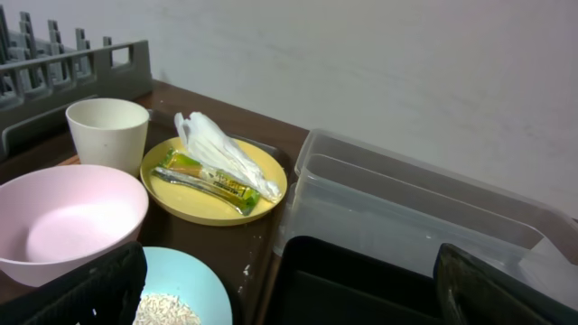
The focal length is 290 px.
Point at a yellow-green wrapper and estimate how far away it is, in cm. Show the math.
Pixel: (181, 171)
Opposite edges: (162, 161), (255, 205)
Apparent size = √((255 - 162)² + (205 - 161)²) = 103 px
Physical size ≈ 13.4 cm
Depth = focal length × physical size / apparent size = 290 × 13.4 / 103 = 37.7 cm
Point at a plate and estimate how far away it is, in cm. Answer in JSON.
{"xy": [190, 203], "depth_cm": 34.6}
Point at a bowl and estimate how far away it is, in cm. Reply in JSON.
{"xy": [73, 211], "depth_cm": 28.8}
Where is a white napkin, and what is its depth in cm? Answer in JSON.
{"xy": [211, 148], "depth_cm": 41.6}
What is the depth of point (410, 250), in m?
0.293
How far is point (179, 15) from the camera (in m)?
0.582
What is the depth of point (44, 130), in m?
0.384
